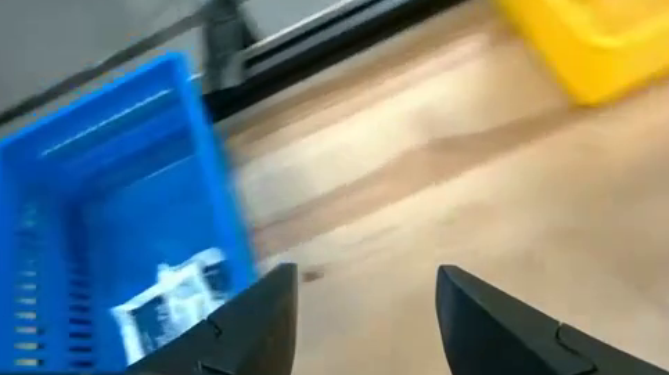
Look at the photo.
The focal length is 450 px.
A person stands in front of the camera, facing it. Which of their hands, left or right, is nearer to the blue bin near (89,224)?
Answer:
right
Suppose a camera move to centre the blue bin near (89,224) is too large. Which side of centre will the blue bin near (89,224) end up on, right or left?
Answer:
right
